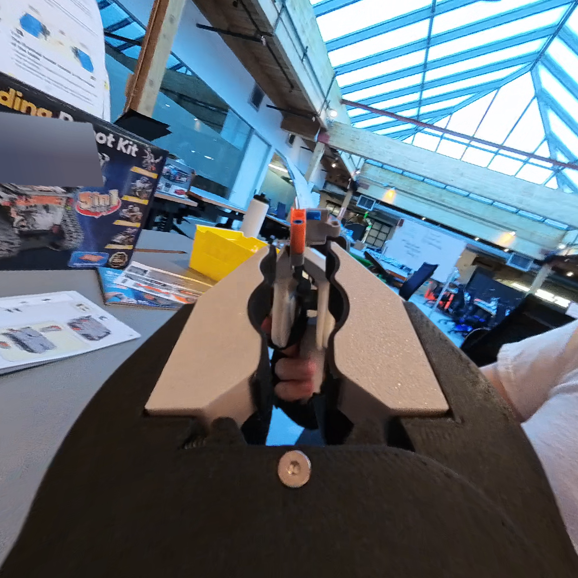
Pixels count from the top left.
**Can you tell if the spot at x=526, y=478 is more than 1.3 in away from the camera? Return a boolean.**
True

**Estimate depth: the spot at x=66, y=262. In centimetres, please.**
The depth is 43.6 cm.

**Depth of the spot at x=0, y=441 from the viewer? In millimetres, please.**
About 200 mm from the camera.

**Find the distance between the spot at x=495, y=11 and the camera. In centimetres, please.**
That's 355.9 cm.

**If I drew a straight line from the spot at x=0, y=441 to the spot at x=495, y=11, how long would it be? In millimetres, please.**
Close to 6061 mm.

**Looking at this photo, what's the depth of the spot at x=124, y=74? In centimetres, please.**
Around 376.0 cm.

